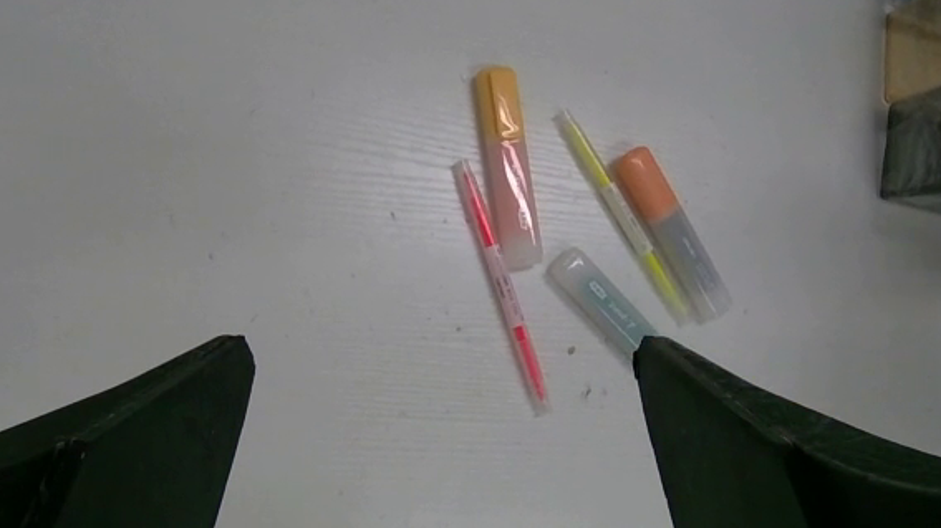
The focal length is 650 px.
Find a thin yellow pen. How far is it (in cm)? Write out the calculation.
Location: (572, 133)
Edge pixels: (559, 112), (687, 321)
Apparent size = sqrt((687 - 559)^2 + (321 - 112)^2) = 245 px
True size: about 15.3 cm
Distance = focal length * true size / apparent size = 650 * 15.3 / 245 = 40.6 cm
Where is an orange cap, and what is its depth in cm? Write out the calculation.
Location: (641, 179)
Edge pixels: (628, 154), (663, 218)
Apparent size = sqrt((663 - 628)^2 + (218 - 154)^2) = 73 px
True size: about 4.4 cm
Distance = focal length * true size / apparent size = 650 * 4.4 / 73 = 39.2 cm
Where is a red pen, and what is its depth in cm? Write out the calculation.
Location: (469, 191)
Edge pixels: (459, 161), (544, 412)
Apparent size = sqrt((544 - 459)^2 + (412 - 161)^2) = 265 px
True size: about 15.2 cm
Distance = focal length * true size / apparent size = 650 * 15.2 / 265 = 37.3 cm
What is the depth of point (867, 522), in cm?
6.6
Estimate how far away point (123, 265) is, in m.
0.32
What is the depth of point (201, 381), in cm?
12.3
